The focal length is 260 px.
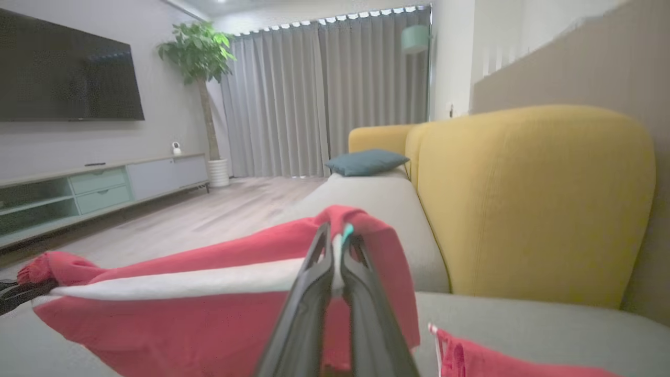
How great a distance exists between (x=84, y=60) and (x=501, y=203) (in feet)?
10.011

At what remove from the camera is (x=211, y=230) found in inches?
74.59

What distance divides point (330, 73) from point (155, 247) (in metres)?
3.041

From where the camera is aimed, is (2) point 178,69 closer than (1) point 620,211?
No

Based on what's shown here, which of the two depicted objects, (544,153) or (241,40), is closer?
(544,153)

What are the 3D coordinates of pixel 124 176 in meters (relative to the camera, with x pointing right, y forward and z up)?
(-1.765, 2.115, 0.278)

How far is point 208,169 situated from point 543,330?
3.450m

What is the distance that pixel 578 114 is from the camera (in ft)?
1.419

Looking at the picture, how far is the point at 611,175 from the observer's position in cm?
40.7

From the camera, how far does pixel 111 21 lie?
222.9cm

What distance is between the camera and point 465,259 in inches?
21.75

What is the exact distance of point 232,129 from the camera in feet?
13.231

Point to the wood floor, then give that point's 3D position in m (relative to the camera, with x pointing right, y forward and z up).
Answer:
[220, 210], at (-1.073, 2.397, -0.007)

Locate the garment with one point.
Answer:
(183, 294)

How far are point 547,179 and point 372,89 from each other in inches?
134.72

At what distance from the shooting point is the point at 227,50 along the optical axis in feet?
10.494

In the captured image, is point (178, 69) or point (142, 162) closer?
point (142, 162)

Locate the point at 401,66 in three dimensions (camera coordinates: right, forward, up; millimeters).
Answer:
(854, 3332, 1856)

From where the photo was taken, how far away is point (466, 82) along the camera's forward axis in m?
1.648
